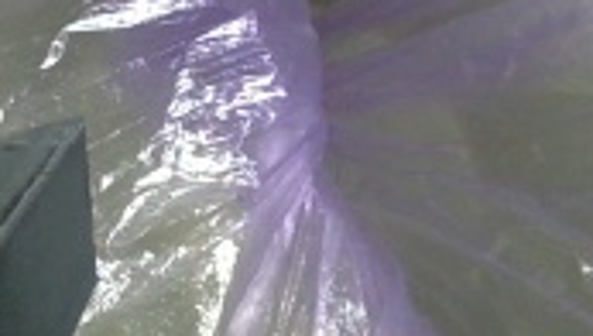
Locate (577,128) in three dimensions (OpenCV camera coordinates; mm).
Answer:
(50, -7, 135)

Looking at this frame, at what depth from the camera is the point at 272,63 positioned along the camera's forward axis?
0.121m

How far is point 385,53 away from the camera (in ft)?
0.608

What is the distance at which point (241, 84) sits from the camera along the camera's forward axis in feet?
0.383

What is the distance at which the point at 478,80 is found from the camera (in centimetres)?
15.8

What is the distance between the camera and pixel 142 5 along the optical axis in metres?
0.102

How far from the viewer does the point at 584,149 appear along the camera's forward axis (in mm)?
134

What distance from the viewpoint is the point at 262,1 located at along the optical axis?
0.119m

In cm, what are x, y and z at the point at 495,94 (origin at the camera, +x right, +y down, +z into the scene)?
(4.1, -1.5, 15.3)

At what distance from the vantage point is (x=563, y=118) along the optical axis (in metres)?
0.138

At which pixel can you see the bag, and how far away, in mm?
[286, 87], 123 mm
